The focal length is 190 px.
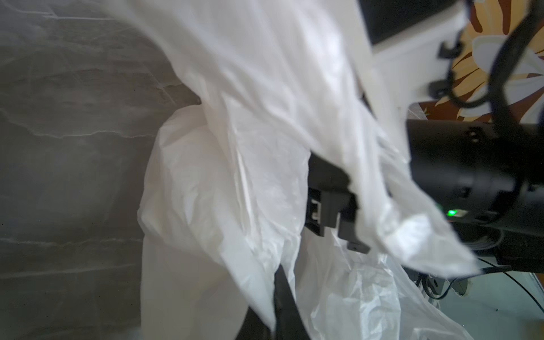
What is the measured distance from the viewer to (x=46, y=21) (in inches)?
6.37

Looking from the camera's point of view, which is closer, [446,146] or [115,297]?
[446,146]

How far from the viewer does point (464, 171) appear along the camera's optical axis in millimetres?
95

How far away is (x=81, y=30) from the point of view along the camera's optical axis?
172 mm

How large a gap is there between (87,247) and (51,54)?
0.497 feet

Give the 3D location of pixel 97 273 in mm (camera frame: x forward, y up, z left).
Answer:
(134, -69, 122)

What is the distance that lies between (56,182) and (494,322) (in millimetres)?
670

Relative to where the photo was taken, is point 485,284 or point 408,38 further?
point 485,284

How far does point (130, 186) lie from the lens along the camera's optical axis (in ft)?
0.516

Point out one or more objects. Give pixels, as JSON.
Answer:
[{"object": "white bag", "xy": [235, 176]}]

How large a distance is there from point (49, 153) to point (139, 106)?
71 mm

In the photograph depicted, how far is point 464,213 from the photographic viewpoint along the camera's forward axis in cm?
10.3

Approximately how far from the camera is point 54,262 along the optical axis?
126 millimetres

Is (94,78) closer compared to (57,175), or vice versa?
(57,175)

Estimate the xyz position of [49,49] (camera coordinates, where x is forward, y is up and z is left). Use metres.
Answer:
(0.157, 0.092, 0.183)

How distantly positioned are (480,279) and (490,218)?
1.469 feet

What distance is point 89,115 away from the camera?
15.7 cm

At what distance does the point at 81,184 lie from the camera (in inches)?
5.62
